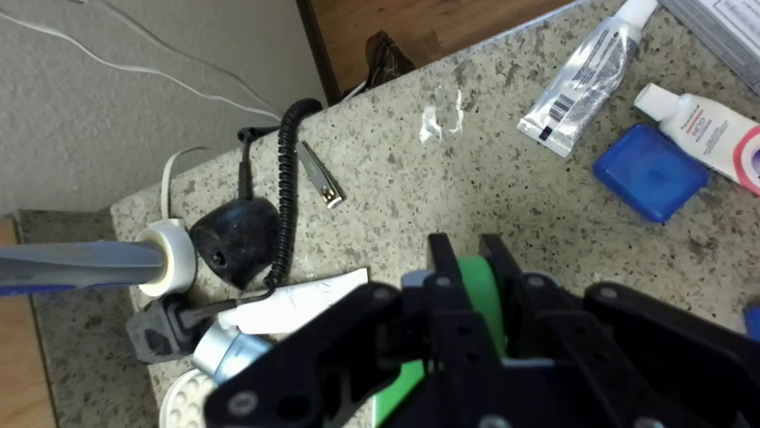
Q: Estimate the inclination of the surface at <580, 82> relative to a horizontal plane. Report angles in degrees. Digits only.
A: 8
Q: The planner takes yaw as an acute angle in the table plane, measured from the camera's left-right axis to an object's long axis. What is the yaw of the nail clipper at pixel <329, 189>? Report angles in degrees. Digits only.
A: 55
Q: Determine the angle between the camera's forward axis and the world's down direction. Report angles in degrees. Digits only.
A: 17
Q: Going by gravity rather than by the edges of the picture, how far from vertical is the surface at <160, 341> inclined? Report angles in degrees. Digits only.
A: 75
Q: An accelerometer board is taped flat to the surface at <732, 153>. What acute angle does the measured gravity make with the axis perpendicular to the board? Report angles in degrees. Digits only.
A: 6
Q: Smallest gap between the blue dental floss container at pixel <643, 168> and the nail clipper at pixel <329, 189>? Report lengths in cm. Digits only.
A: 17
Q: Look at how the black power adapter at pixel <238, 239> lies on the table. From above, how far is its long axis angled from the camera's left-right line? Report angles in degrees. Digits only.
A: 84
